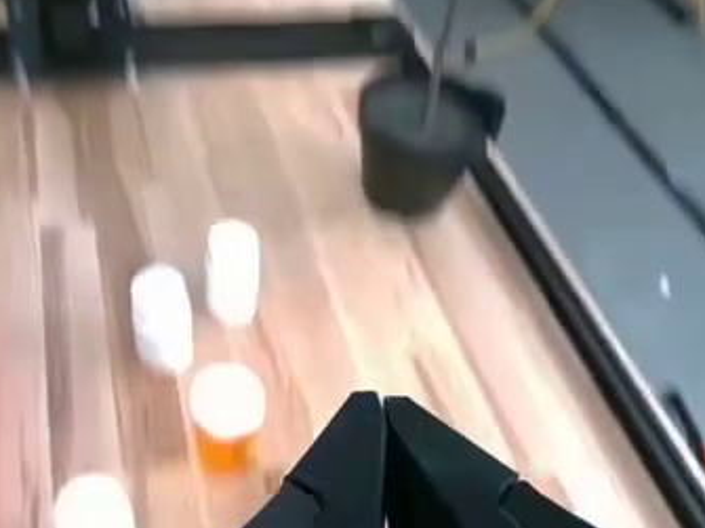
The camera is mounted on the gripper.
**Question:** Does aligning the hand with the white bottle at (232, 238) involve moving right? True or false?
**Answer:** False

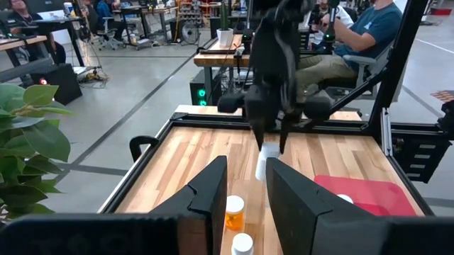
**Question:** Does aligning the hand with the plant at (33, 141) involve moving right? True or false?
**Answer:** False

